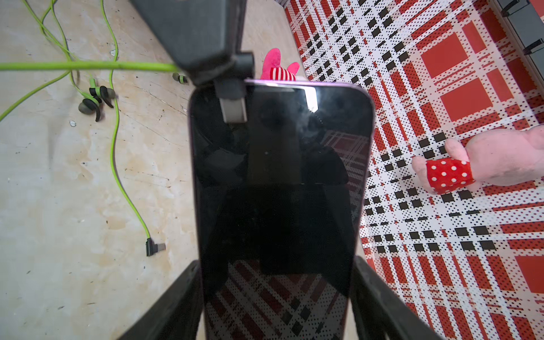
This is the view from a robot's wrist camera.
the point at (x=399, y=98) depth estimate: 54.3 centimeters
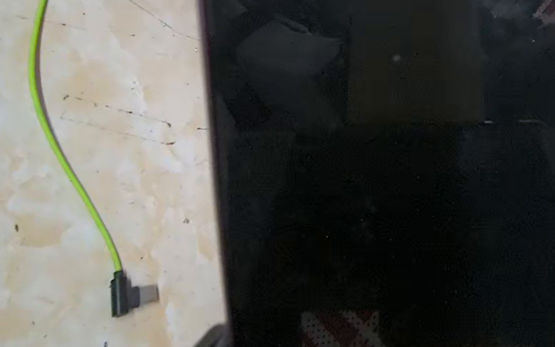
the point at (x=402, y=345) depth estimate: 9.2 centimeters
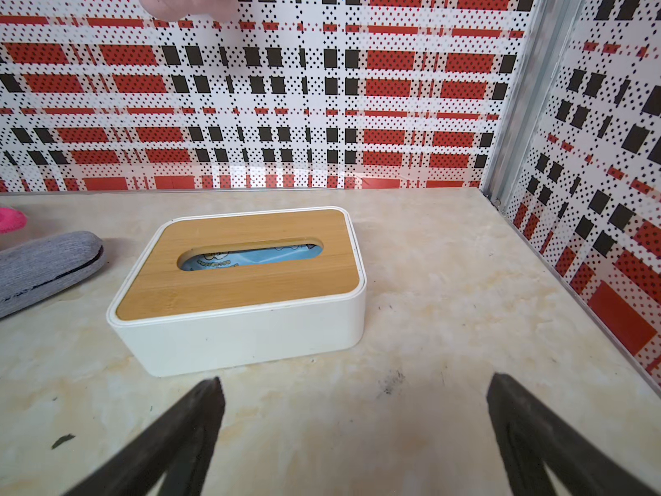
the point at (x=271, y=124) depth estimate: 45.8 centimeters
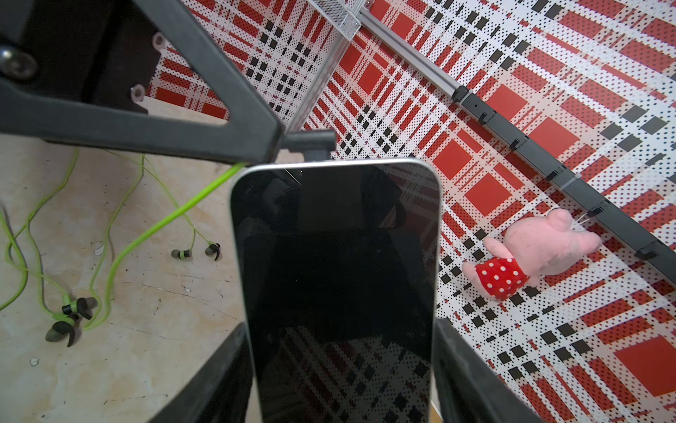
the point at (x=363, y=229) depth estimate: 8.0 centimeters
